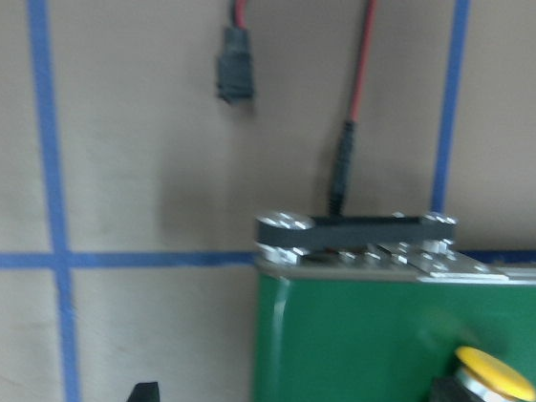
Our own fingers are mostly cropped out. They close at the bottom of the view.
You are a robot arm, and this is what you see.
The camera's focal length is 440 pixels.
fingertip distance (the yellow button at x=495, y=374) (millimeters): 131
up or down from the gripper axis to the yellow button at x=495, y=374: down
